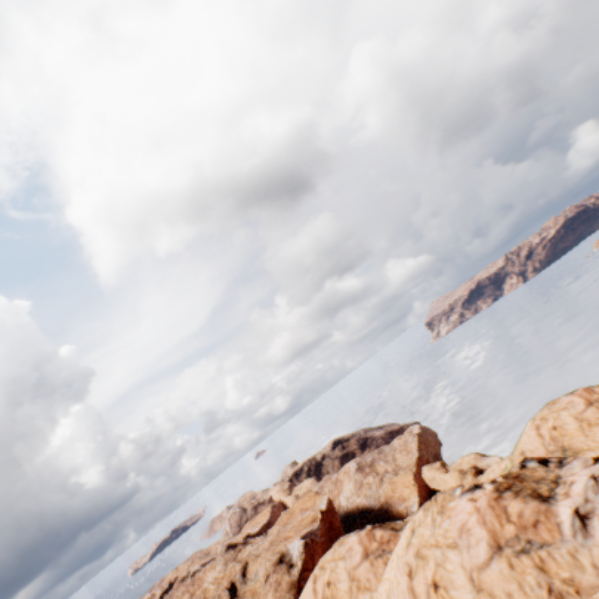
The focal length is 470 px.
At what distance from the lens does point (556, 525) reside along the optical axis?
21.9 metres

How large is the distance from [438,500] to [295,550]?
3189 cm

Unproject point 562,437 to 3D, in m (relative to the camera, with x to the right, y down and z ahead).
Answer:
(23.38, 12.79, 45.02)

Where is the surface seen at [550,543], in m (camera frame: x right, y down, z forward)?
(10.92, 10.94, 21.59)

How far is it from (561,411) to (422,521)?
26.9 metres

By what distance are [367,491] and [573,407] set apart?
41.7 m

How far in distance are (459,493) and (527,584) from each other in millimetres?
5634

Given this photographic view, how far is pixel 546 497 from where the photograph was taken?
2323cm

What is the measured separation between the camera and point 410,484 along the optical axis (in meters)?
70.2

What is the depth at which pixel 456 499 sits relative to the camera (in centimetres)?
2599

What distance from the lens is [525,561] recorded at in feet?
70.9

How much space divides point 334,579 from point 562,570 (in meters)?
20.0

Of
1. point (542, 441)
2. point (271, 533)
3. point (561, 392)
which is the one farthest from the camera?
point (561, 392)

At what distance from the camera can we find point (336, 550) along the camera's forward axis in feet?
126

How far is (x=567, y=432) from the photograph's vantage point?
45.1 m

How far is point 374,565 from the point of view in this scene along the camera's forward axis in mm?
34843

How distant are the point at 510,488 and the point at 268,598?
118 ft

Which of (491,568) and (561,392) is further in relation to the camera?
(561,392)

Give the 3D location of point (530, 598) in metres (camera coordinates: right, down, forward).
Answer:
(9.75, 12.98, 20.72)

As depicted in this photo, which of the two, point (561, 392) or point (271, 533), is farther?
point (561, 392)

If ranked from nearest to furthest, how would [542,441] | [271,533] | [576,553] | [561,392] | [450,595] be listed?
[576,553] → [450,595] → [542,441] → [271,533] → [561,392]

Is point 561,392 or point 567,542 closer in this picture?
point 567,542

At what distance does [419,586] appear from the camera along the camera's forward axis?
23.9 meters
